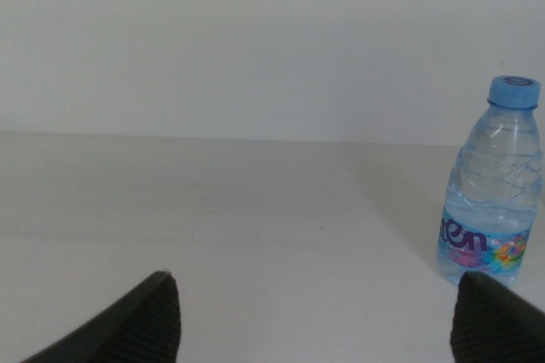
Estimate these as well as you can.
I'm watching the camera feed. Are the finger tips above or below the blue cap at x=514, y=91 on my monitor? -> Below
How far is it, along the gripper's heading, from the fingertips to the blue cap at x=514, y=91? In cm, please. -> Approx. 20.5 cm
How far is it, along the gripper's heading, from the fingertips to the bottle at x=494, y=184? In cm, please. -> Approx. 20.5 cm
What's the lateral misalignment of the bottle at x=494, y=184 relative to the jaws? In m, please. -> 0.132 m right
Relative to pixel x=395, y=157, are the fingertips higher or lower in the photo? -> Lower
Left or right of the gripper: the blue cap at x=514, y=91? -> Right
